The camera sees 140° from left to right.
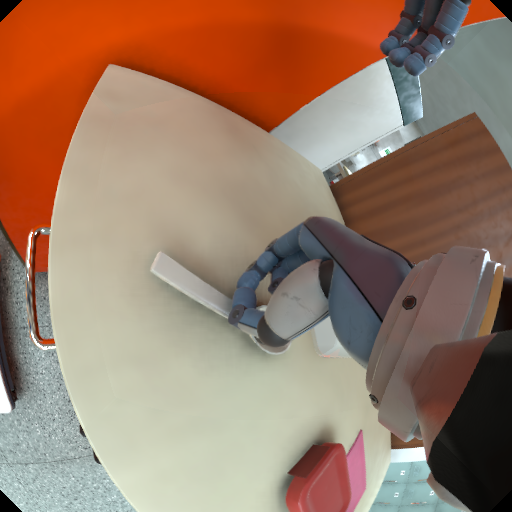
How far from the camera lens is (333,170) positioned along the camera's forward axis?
4.623 m

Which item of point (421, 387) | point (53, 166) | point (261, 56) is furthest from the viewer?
point (53, 166)

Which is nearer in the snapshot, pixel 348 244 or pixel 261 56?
pixel 348 244

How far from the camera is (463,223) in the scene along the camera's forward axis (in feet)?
0.970

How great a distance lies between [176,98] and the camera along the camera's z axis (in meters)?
0.196

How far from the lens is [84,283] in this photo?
0.287ft

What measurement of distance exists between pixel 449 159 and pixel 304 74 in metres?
0.384

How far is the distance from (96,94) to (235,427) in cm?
31.3

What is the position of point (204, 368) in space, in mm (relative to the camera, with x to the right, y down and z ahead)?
(-34, 75, 122)

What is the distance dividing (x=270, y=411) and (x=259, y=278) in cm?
11.7

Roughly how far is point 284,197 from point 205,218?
156 millimetres

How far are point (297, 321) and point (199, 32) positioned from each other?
328 millimetres

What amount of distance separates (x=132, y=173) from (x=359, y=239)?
156 mm

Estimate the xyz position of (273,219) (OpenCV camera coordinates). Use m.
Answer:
(0.021, -0.044, 0.247)

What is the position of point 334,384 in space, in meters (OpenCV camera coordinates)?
(0.102, 0.168, 0.223)

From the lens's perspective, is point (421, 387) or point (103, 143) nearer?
point (421, 387)

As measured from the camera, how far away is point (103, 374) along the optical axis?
7.7 cm

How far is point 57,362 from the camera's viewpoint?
0.526 metres

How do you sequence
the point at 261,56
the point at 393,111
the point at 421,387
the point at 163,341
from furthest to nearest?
the point at 393,111 > the point at 261,56 > the point at 163,341 > the point at 421,387

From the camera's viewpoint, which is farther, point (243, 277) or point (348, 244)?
point (243, 277)

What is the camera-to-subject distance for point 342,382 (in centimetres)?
23.9

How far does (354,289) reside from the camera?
0.062m

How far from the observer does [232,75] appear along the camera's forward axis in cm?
23.1
